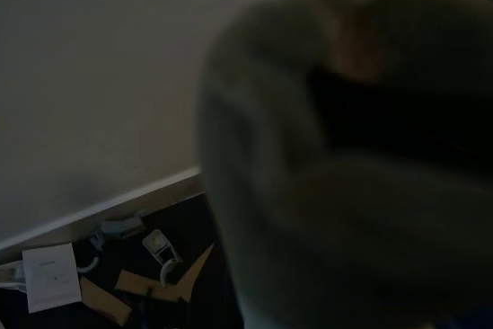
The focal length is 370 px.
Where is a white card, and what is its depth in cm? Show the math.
Pixel: (52, 281)
Edge pixels: (45, 247), (55, 306)
Size in pixels = √((55 - 45)² + (306 - 247)²) = 60 px
Physical size ≈ 11.6 cm
Distance from the camera = focal length · physical size / size in pixels = 370 · 11.6 / 60 = 71.5 cm
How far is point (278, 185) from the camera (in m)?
0.09
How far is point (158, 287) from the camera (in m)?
0.70
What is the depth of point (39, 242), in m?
0.70
